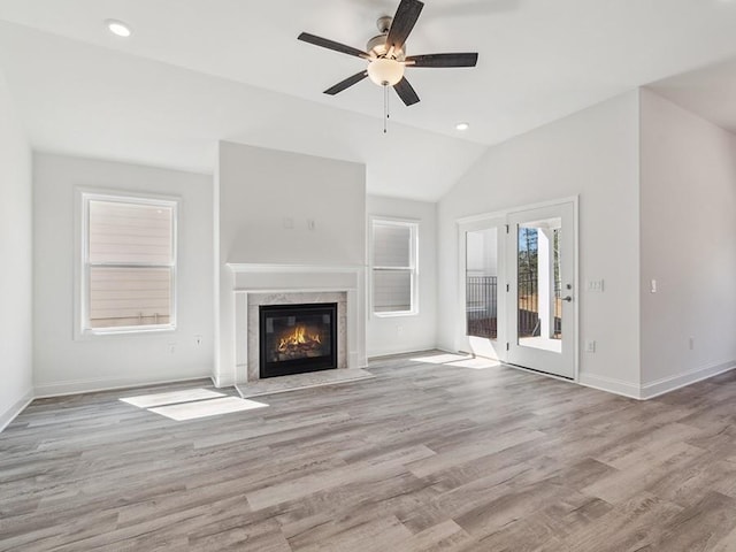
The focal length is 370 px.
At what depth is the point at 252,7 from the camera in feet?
8.69

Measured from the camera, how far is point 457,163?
18.8 feet

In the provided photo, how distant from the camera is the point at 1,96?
3180 mm

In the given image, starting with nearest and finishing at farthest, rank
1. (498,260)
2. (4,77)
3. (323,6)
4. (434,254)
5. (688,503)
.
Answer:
(688,503) → (323,6) → (4,77) → (498,260) → (434,254)

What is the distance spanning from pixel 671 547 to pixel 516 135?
464 cm

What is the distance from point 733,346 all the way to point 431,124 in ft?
16.0

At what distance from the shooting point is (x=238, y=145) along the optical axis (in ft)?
14.6

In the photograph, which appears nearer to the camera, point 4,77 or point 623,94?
point 4,77

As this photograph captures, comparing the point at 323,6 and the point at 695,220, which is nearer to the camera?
the point at 323,6

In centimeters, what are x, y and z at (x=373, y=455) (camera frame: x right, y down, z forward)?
(4, 128, 266)

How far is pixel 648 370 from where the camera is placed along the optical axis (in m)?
3.87

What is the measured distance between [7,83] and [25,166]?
2.81 ft

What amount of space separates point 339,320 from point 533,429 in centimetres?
275

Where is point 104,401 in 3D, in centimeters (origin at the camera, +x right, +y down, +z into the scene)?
(-274, 131, 387)

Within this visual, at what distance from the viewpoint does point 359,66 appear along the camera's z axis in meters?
3.43

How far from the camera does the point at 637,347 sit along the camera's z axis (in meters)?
3.81

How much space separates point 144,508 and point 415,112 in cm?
434

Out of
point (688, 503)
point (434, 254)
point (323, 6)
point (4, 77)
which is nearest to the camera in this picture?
point (688, 503)

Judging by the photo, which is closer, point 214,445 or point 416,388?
point 214,445

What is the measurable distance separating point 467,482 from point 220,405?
101 inches

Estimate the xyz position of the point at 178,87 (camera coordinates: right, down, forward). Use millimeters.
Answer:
(-1818, -1807, 3586)

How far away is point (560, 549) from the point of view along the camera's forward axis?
68.3 inches

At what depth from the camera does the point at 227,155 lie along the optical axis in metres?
4.38
